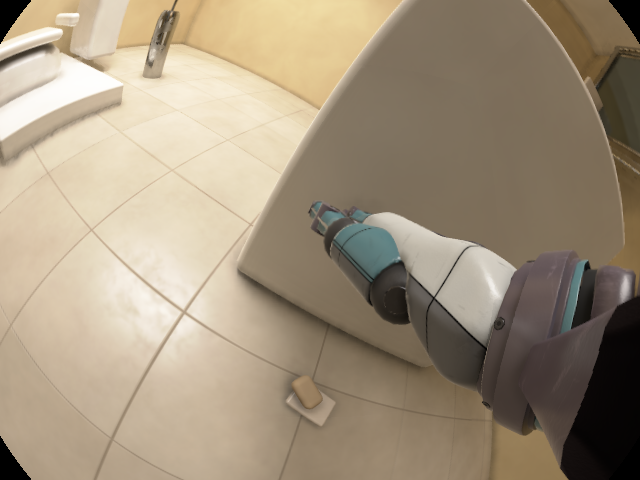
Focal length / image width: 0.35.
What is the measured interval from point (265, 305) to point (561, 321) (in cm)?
50.0

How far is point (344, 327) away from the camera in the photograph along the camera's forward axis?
520 millimetres

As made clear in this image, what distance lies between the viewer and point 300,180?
308 mm

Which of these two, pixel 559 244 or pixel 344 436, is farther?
pixel 344 436

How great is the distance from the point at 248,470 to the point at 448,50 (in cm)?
67.4

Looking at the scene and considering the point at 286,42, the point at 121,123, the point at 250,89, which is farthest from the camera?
the point at 286,42

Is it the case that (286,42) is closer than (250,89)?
No

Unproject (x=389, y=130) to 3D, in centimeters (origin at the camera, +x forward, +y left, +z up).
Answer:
(23.5, -8.1, 12.8)

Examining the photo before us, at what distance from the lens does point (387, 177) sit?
0.273 meters

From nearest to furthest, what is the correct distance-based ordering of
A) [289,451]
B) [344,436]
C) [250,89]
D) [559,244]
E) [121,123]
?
[559,244] < [289,451] < [344,436] < [121,123] < [250,89]

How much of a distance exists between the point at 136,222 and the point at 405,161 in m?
0.555

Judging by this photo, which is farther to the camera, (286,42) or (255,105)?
(286,42)

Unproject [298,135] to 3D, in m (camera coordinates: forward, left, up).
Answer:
(1.118, 0.115, 0.559)

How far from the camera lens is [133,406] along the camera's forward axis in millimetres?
209

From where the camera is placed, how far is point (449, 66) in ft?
0.544

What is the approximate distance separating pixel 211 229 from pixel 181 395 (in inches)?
15.06

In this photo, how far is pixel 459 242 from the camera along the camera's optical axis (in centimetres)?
7.7

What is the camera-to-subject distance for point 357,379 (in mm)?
474

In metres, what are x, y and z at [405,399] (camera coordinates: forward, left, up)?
(0.496, -0.241, -0.450)

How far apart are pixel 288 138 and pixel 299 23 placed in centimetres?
124.1

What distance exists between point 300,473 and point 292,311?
0.373m

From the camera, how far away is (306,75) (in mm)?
1508

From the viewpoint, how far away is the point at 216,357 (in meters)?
0.354
